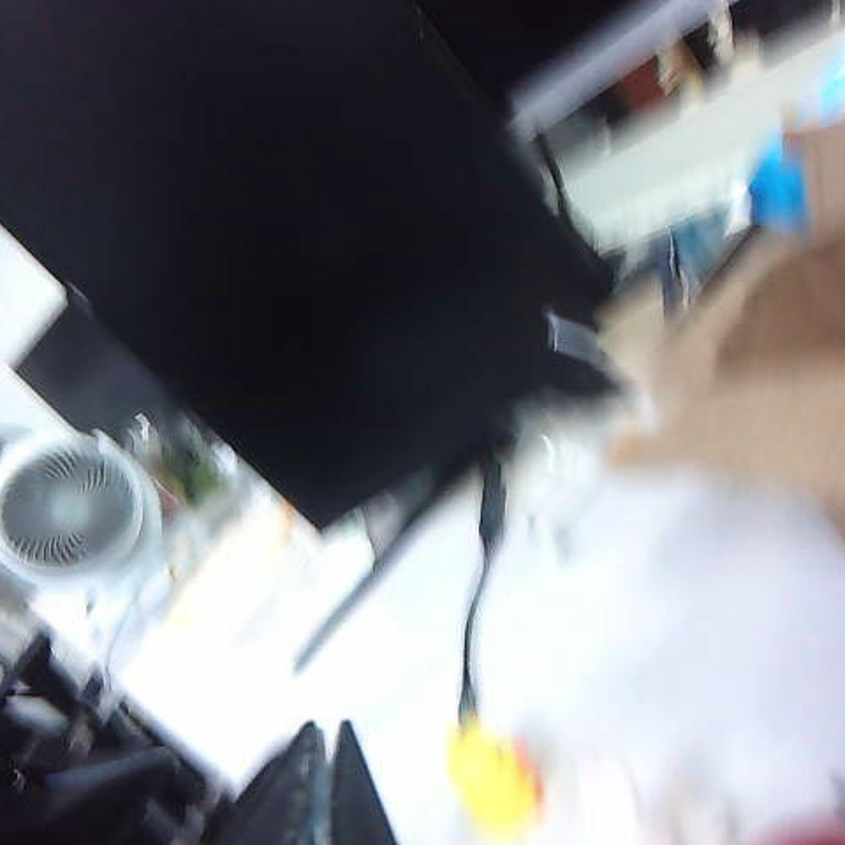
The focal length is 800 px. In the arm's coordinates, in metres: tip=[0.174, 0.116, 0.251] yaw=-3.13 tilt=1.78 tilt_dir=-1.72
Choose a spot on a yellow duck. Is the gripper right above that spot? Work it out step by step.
Yellow duck: pixel (495, 786)
Spot straight below the gripper: below the picture
Offset right in the picture ≈ -0.088 m
Offset up in the picture ≈ 0.235 m
Picture right, in the arm's axes = (cos(yaw), sin(yaw)) = (cos(-3.13), sin(-3.13)) = (-1.000, -0.012)
Picture up, in the arm's axes = (-sin(yaw), cos(yaw)) = (0.012, -1.000)
Move = offset right * picture right + offset up * picture up = -0.088 * (-1.000, -0.012) + 0.235 * (0.012, -1.000) = (0.091, -0.234) m
Goal = tip + move = (0.174, 0.116) + (0.091, -0.234) = (0.265, -0.118) m
Length of the move = sqrt(0.091^2 + (-0.234)^2) = 0.251 m
Lined up (within 0.02 m)? 0.251 >= 0.02, so no
